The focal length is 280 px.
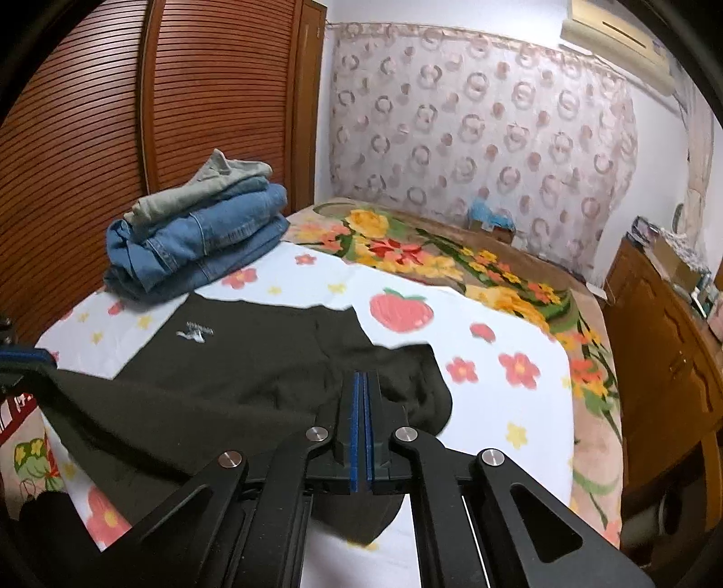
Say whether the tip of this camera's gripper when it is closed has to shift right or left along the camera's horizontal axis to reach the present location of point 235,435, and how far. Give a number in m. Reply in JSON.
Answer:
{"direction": "left", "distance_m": 0.077}

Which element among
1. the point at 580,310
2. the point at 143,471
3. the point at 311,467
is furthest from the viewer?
the point at 580,310

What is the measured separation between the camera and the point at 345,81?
5.277 feet

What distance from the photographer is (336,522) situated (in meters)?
0.150

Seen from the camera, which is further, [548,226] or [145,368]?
[548,226]

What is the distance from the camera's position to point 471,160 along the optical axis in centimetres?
155.5

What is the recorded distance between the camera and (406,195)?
6.240 feet

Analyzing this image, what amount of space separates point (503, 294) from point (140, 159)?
126.2 centimetres

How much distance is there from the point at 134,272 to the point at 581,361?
102.5 centimetres

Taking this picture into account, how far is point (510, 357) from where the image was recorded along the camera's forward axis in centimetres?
29.0

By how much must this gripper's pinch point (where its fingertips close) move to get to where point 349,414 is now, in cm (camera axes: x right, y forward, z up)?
(-0.3, -4.1, 0.3)

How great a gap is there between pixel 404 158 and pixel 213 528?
82.06 inches

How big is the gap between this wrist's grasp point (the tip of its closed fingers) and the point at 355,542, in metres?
0.120

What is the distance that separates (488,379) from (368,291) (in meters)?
0.185

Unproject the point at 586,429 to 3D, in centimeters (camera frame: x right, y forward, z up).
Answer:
(52.9, 44.7, -27.2)

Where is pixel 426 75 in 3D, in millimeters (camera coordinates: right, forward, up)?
(468, 1349, 1559)

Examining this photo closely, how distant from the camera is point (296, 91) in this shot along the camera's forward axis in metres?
0.945

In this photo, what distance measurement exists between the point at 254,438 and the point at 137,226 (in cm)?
31.1

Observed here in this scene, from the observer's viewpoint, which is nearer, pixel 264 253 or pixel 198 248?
pixel 198 248

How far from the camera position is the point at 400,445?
0.073 meters

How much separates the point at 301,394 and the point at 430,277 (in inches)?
30.36

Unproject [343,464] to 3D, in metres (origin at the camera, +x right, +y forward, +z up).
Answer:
(-0.003, 0.069, -0.041)

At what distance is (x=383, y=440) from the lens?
76 mm

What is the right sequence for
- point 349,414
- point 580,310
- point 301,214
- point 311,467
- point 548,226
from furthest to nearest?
1. point 548,226
2. point 301,214
3. point 580,310
4. point 349,414
5. point 311,467

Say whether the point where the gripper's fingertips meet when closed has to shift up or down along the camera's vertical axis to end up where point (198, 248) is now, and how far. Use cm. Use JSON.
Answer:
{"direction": "up", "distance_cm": 11.5}

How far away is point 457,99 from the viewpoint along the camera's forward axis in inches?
53.55

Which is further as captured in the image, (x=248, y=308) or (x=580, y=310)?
(x=580, y=310)
